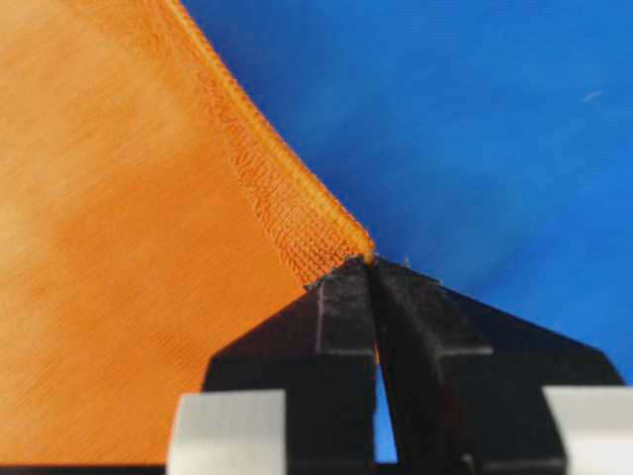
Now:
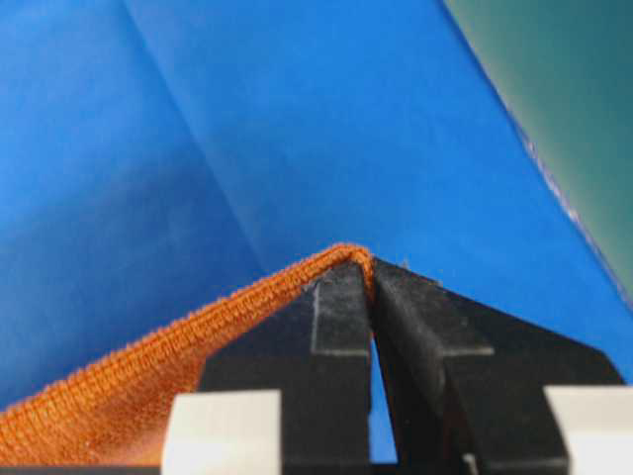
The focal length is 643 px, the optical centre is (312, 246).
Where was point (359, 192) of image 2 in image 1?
out of view
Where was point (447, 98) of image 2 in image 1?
out of view
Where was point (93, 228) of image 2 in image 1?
out of view
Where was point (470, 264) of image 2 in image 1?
out of view
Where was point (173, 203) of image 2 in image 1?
out of view
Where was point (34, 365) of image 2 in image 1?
out of view
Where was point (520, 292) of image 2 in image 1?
out of view
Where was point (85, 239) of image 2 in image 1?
out of view
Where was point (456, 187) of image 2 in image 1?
out of view
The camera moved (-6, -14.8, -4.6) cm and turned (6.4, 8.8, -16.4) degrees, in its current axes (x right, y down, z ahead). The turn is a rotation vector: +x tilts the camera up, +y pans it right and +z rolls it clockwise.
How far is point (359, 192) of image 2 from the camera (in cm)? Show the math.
Same point in image 1: out of view, so can't triangulate
Estimated depth ~ 34.0 cm
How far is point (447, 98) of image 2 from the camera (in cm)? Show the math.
Same point in image 1: out of view, so can't triangulate
Estimated depth ~ 36.1 cm
